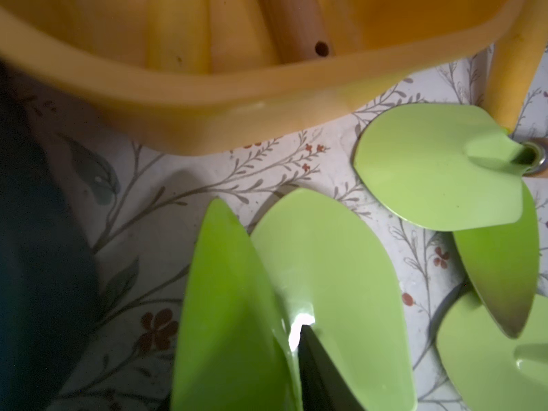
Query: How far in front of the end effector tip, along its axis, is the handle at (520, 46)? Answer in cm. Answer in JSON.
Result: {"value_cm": 9.1}
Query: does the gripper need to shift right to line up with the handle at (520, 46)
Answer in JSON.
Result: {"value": true}
